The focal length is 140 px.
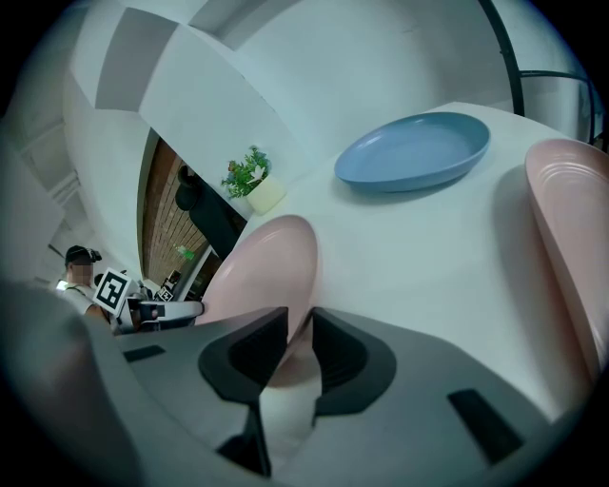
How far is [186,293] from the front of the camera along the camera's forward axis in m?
0.831

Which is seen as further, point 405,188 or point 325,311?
point 405,188

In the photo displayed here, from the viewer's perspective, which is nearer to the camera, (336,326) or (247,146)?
(336,326)

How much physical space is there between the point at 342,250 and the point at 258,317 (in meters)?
0.113

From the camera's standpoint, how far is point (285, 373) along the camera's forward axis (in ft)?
0.374

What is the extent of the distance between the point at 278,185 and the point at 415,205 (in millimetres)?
371

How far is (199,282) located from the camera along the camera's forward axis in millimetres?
1012

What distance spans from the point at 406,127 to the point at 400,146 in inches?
2.80

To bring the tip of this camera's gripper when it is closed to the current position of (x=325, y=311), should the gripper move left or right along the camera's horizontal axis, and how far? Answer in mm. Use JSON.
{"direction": "right", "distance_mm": 23}

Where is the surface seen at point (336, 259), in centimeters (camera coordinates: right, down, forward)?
(3.7, 2.2, 16.0)

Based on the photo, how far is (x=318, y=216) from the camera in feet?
0.789

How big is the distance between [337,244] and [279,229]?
9.4 cm

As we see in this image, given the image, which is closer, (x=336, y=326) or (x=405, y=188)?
(x=336, y=326)

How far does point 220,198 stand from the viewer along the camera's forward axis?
59.4 centimetres

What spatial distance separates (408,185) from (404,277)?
94 mm

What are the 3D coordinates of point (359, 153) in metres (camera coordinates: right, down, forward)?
(0.113, -0.177, 0.259)

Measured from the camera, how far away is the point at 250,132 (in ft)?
1.224

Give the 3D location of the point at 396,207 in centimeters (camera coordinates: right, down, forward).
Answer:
(10.7, -3.7, 14.9)

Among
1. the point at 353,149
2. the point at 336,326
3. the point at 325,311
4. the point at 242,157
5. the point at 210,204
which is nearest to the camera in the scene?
the point at 336,326

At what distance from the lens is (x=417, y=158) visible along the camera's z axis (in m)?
0.165

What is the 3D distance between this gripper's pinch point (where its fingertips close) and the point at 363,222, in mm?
126

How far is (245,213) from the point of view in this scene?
62.7 centimetres

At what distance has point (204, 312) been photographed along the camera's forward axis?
200 millimetres

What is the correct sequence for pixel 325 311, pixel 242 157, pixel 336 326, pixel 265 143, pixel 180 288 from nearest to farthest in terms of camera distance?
pixel 336 326 → pixel 325 311 → pixel 265 143 → pixel 242 157 → pixel 180 288

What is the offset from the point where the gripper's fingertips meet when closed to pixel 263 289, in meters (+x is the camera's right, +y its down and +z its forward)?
(-0.048, 0.014, 0.080)

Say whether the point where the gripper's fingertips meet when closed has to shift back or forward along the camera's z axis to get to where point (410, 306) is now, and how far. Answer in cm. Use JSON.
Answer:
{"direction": "back", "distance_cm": 2.0}

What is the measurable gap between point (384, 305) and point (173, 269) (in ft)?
9.184
